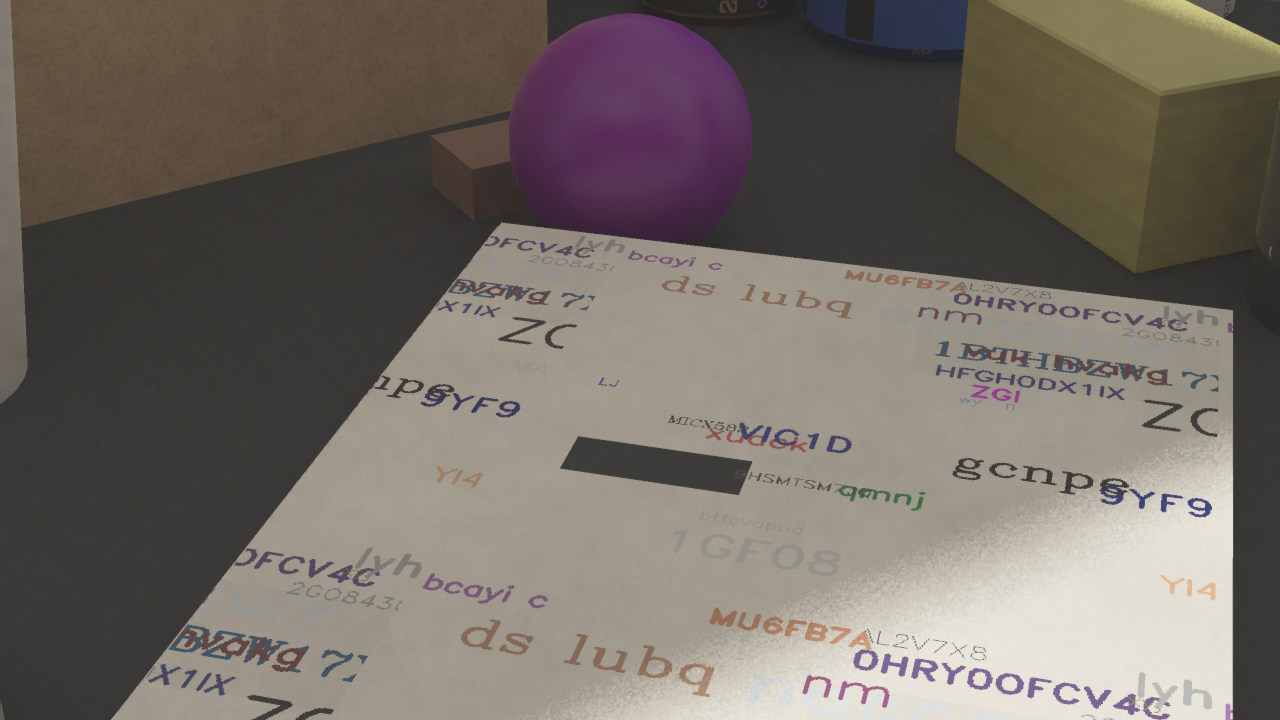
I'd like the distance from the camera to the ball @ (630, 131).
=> ~425 mm
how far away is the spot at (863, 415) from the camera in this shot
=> ~358 mm
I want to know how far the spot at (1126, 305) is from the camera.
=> ~397 mm
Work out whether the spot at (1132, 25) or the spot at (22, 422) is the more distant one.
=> The spot at (1132, 25)
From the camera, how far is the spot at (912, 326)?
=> ~389 mm
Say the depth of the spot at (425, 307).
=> ~439 mm
